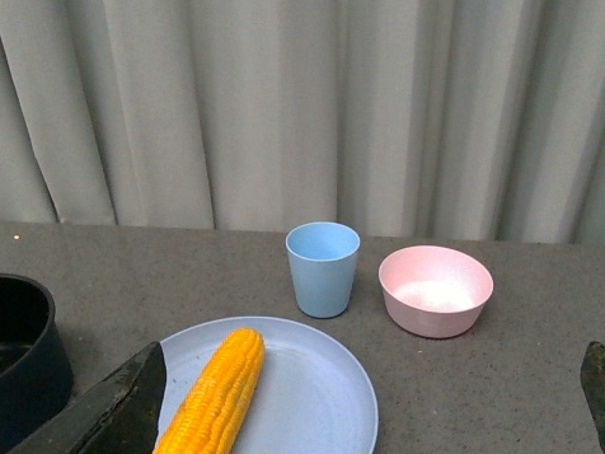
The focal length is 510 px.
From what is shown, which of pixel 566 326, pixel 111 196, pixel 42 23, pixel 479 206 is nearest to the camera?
pixel 566 326

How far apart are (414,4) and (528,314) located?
1.195 feet

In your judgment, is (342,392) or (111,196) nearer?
(342,392)

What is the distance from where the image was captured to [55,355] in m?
0.426

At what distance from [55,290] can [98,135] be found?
0.216 m

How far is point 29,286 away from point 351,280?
0.304 m

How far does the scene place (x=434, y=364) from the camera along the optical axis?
1.576 feet

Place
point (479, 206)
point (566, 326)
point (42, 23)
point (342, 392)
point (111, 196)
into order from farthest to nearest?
point (111, 196) → point (479, 206) → point (42, 23) → point (566, 326) → point (342, 392)

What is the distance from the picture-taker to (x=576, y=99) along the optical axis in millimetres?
598

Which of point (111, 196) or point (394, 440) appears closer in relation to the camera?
point (394, 440)

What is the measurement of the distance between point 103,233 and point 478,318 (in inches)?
19.99

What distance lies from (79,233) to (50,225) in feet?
0.181

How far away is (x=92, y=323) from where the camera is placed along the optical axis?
1.795 feet

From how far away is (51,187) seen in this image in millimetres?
713

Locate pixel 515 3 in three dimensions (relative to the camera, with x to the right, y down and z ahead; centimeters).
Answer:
(23.6, -24.8, 55.4)

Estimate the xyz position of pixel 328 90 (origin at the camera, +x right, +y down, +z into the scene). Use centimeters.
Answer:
(3.2, -16.6, 62.1)

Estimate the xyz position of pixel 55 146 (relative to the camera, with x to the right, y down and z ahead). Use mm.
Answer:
(-322, -104, 673)

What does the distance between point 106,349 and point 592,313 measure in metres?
0.519

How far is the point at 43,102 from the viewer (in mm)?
637

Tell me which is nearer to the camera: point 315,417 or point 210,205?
point 315,417

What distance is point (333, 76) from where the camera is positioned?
2.014 feet

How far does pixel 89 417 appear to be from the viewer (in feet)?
0.254

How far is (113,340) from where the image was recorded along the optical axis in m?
0.524
